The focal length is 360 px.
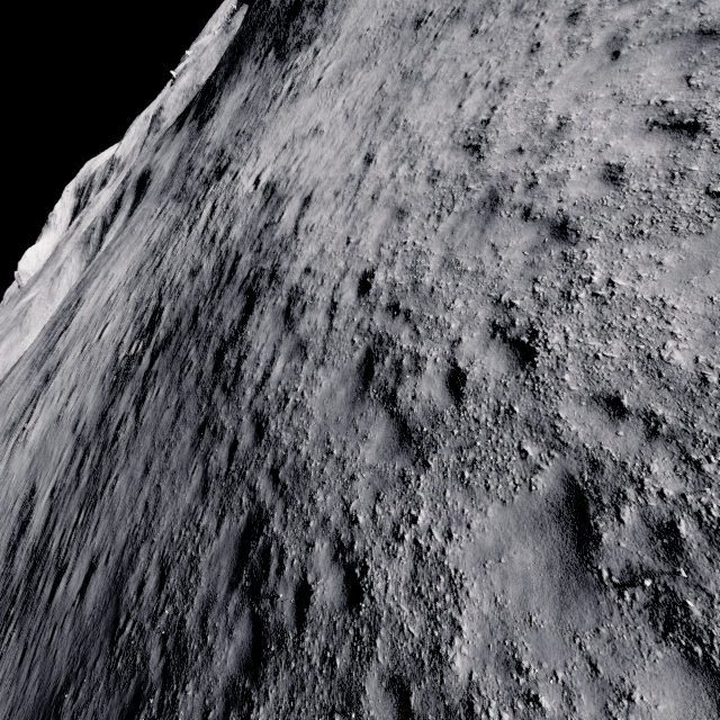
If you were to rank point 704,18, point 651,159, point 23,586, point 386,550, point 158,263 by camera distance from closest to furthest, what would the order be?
point 386,550
point 651,159
point 704,18
point 23,586
point 158,263

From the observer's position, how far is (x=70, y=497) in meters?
15.2

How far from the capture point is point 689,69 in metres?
5.81

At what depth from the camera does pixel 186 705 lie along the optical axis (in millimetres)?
6250

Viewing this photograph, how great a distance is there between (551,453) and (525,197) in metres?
4.76

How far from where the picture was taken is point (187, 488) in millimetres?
9336

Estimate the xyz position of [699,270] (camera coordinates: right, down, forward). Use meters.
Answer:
(4.02, -1.06, 4.27)

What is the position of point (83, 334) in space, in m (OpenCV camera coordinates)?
(-21.67, -1.99, 28.25)

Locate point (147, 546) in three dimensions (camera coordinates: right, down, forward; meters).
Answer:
(-5.55, 4.87, 9.42)

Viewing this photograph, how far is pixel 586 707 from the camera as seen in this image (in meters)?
3.18

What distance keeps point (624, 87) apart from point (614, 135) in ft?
4.22

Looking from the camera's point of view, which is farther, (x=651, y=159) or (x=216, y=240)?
(x=216, y=240)

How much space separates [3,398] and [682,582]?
2083 inches

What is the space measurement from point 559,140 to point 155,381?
49.2ft

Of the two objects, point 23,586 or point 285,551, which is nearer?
point 285,551

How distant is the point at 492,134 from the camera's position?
8219 mm

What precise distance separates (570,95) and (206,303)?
43.1 feet

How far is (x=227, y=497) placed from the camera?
26.3ft

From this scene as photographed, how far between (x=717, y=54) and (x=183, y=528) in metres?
13.5

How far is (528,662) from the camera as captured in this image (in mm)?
3561

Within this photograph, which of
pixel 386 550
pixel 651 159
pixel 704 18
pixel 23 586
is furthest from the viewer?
pixel 23 586

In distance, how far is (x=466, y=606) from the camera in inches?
162

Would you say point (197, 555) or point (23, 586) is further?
point (23, 586)
